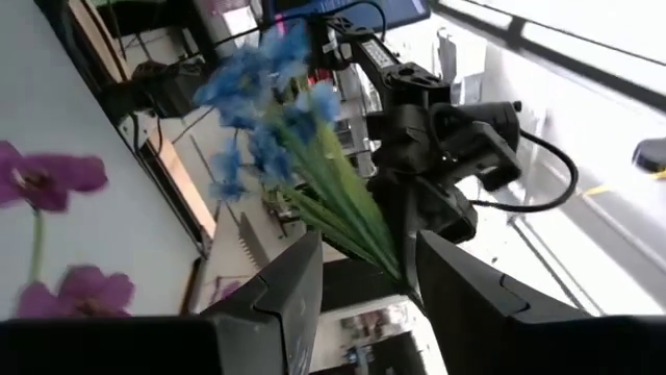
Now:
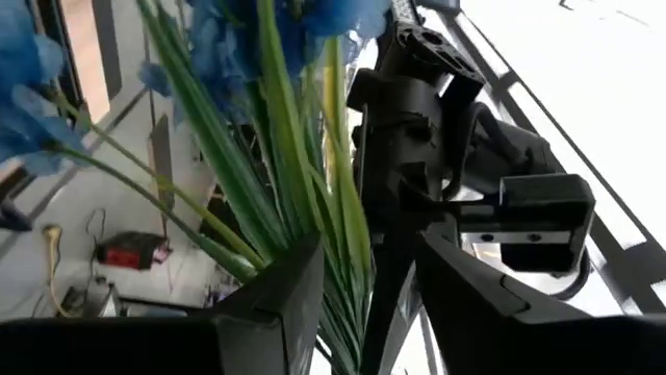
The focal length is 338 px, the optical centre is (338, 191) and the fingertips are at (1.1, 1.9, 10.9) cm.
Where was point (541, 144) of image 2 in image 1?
[504, 109]
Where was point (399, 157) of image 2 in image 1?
[397, 158]
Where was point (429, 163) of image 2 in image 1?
[419, 151]
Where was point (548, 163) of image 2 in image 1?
[510, 120]
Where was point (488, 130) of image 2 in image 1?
[456, 116]
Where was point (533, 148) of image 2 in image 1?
[496, 114]
